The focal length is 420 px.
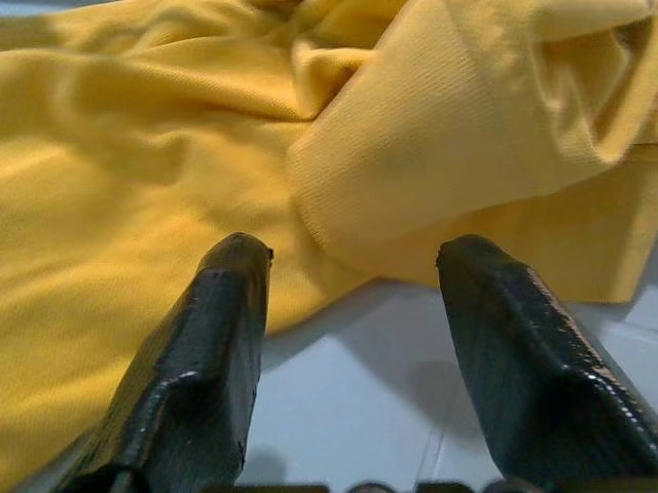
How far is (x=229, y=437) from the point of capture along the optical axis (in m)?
0.066

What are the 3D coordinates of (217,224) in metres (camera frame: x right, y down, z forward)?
(-0.039, -0.006, 0.145)

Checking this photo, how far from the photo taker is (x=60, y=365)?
0.371 feet

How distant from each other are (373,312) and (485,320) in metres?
0.073

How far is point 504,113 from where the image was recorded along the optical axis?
0.299 ft

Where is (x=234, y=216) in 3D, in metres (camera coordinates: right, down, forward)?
(-0.033, -0.009, 0.145)

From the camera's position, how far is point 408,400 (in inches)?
5.30

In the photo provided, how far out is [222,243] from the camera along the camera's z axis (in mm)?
90

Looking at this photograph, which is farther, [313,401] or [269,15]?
[269,15]

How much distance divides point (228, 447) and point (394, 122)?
7.9cm

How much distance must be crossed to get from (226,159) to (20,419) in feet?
0.317

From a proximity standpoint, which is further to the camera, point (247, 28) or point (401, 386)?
point (247, 28)

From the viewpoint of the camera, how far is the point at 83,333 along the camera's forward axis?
117mm

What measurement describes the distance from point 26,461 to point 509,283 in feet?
0.396

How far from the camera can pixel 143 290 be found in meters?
0.126

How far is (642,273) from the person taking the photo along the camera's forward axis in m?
0.154

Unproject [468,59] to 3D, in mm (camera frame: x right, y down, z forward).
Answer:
(30, -40, 90)

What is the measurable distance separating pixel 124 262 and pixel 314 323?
63 millimetres

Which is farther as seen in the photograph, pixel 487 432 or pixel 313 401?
pixel 313 401

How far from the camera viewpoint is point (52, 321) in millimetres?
116

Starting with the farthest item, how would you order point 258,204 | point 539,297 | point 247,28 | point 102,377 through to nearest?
point 247,28 > point 258,204 > point 102,377 > point 539,297

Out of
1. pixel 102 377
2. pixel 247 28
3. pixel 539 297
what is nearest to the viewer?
pixel 539 297
